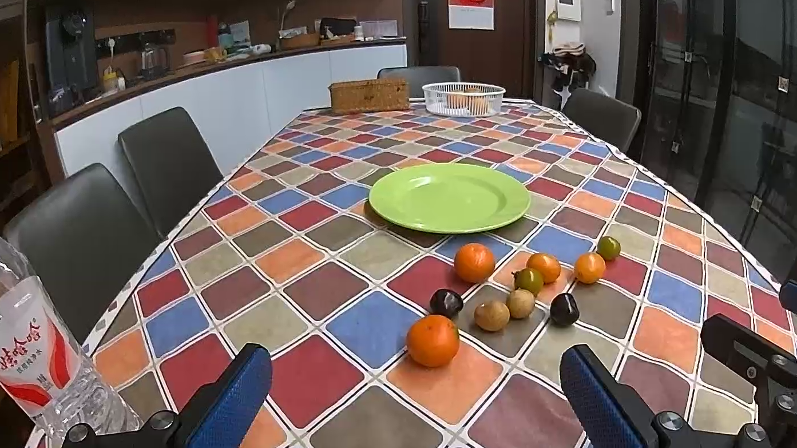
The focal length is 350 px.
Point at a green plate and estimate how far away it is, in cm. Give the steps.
Location: (437, 197)
Edge pixels: (369, 198), (529, 198)
Size in the image = 529 - 369 = 160 px
Actual size ≈ 21.7 cm
Depth = focal length × actual size / size in the image = 350 × 21.7 / 160 = 47.5 cm
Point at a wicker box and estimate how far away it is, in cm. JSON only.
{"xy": [357, 96], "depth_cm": 103.6}
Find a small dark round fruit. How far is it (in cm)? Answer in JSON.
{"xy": [564, 311], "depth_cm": 28.0}
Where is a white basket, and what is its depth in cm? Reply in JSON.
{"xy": [447, 99], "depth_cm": 95.6}
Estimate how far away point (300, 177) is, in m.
0.603
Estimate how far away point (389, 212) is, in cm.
44.0
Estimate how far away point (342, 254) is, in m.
0.394
